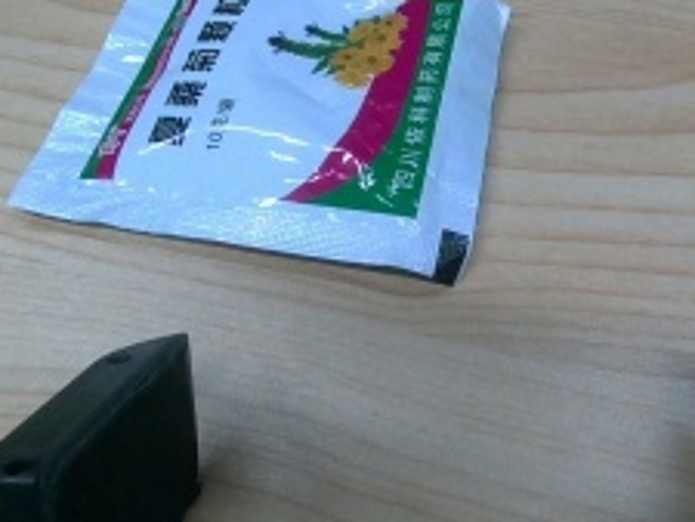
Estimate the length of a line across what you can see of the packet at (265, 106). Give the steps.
True span ≈ 8.4 cm
Endpoints: (87, 77), (486, 144)
Apparent span = √((486 - 87)² + (144 - 77)²) = 405 px
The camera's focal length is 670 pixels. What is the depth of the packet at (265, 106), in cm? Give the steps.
Depth = focal length · true span / apparent span = 670 · 8.4 / 405 = 13.9 cm
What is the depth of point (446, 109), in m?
0.128
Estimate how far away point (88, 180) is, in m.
0.125
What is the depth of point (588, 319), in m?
0.114
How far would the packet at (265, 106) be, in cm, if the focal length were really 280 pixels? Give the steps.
Depth = focal length · true span / apparent span = 280 · 8.4 / 405 = 5.8 cm
